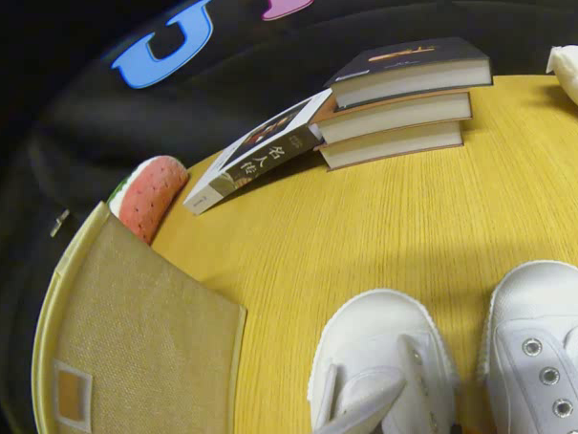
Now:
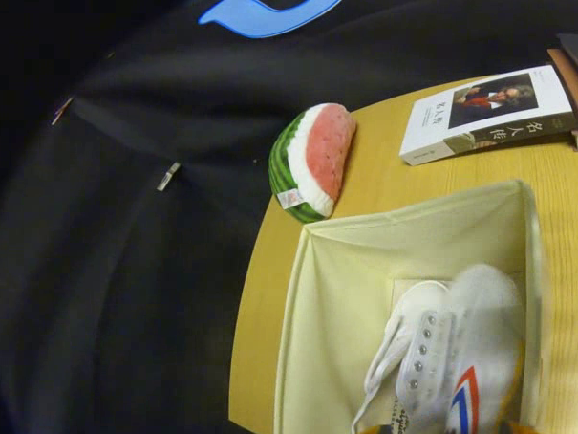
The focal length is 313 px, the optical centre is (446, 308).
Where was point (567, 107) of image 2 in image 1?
[305, 120]
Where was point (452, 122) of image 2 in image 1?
[225, 163]
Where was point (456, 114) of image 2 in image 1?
[234, 154]
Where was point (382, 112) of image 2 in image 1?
[210, 163]
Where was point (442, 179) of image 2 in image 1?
[209, 224]
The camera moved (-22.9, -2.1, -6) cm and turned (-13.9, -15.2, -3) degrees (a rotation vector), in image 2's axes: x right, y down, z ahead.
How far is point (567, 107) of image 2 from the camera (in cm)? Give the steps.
Same point in image 1: (305, 120)
Lens distortion: too large to triangulate
Depth ≈ 29.2 cm
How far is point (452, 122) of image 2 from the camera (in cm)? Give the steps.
Same point in image 1: (225, 163)
Lens distortion: too large to triangulate
Depth ≈ 38.6 cm
